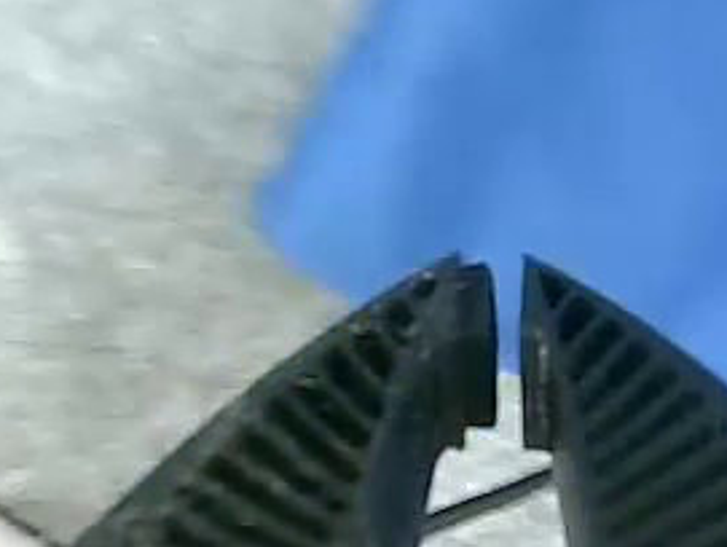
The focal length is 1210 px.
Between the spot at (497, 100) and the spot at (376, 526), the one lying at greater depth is the spot at (497, 100).
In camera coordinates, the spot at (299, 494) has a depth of 10.2 centimeters.
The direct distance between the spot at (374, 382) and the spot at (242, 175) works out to 10.9 centimeters.
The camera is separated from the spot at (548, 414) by 11.9 centimeters.
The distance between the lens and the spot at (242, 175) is 21.9 centimeters.
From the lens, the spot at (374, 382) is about 11.6 centimeters away.
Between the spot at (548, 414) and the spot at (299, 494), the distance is 2.9 centimeters.
